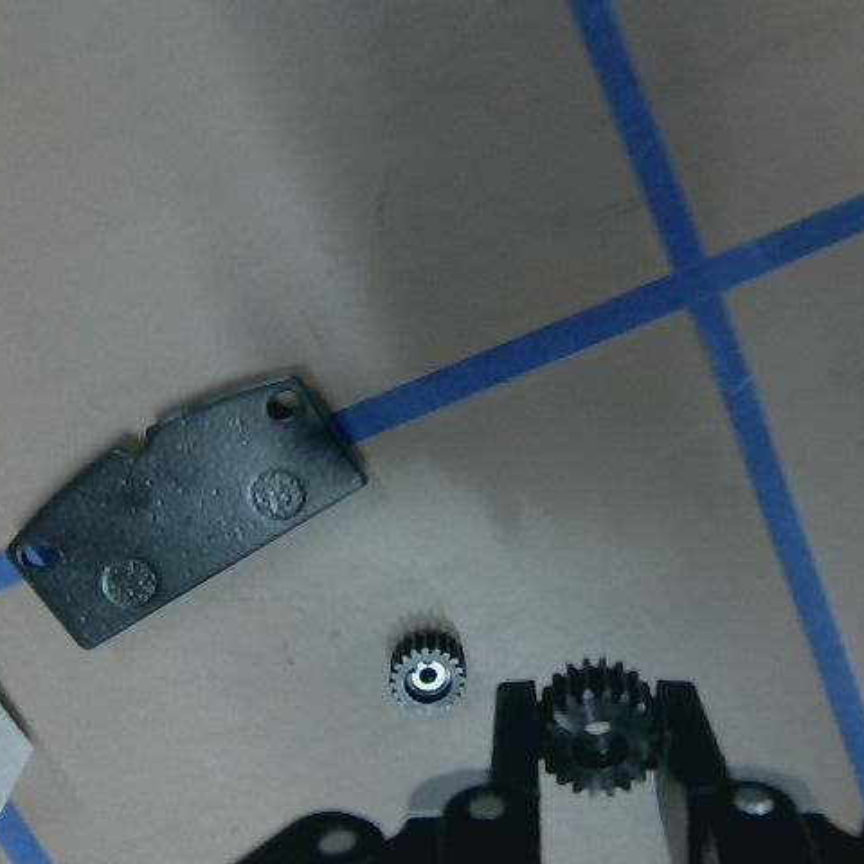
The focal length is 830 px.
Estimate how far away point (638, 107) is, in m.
0.21
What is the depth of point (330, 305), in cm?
21.3
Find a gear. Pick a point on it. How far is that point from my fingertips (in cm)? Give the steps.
Where the fingertips would meet: pixel (595, 733), depth ≈ 16.0 cm
Gear: pixel (600, 747), depth ≈ 15.2 cm
Forward = object depth − fingertip depth = 15.2 − 16.0 = -0.8 cm
Right of the fingertips ≈ 0.0 cm
Down from the fingertips ≈ -0.1 cm
Total distance = √(forward² + right² + down²) = √((-0.8)² + 0.0² + (-0.1)²) = 0.8 cm
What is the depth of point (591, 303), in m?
0.22
